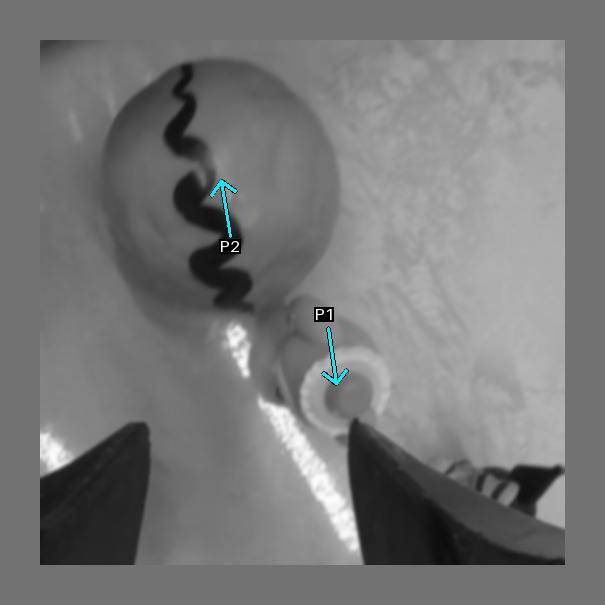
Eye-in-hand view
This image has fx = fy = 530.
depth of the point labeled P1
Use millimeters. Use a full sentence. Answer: The scene depth at the point labeled P1 is 178 millimetres.
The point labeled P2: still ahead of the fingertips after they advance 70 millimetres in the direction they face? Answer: No.
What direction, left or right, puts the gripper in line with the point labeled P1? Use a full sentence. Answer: Relative to the gripper, the point labeled P1 is on the right.
